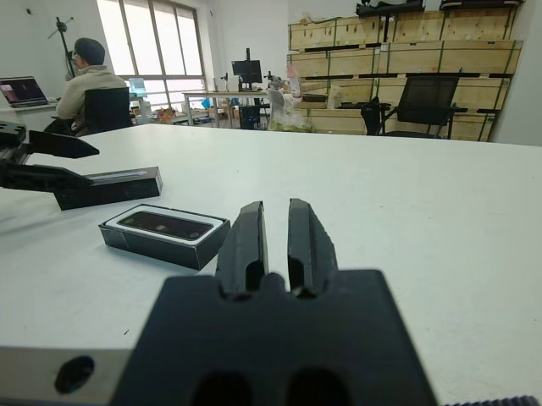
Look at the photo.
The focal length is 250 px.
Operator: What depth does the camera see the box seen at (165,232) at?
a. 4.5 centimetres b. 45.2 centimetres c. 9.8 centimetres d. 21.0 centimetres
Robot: d. 21.0 centimetres
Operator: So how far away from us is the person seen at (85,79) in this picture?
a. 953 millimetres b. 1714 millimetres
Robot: b. 1714 millimetres
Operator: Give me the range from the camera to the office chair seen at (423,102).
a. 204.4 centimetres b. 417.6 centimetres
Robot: a. 204.4 centimetres
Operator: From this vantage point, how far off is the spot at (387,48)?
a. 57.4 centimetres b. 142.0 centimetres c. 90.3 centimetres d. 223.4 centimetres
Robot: d. 223.4 centimetres
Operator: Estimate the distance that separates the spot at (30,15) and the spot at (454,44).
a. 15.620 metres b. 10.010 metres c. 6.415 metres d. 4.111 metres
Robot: d. 4.111 metres
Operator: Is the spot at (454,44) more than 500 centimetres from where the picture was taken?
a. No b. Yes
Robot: a. No
